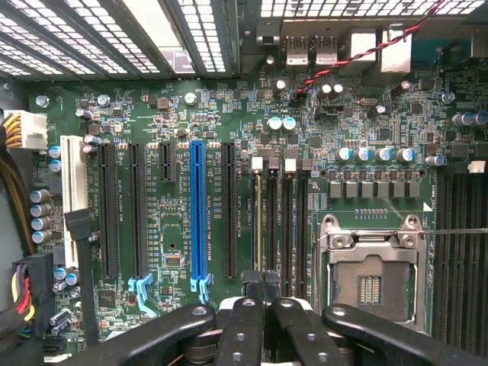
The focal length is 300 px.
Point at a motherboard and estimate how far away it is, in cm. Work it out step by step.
Location: (209, 181)
Opposite edges: (38, 217), (436, 197)
Size in pixels = √((436 - 38)² + (217 - 197)²) = 399 px
True size ≈ 27.4 cm
Distance = focal length × true size / size in pixels = 300 × 27.4 / 399 = 20.6 cm
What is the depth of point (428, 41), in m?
0.187
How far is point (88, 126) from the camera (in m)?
0.202
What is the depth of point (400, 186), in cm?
19.7
